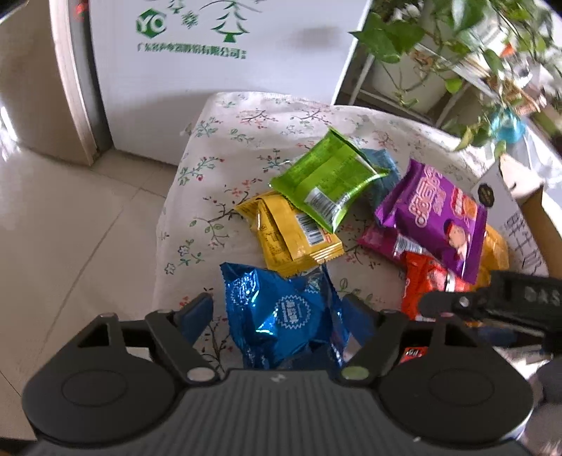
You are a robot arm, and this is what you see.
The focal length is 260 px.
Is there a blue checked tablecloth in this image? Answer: nope
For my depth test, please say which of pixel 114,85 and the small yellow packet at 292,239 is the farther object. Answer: pixel 114,85
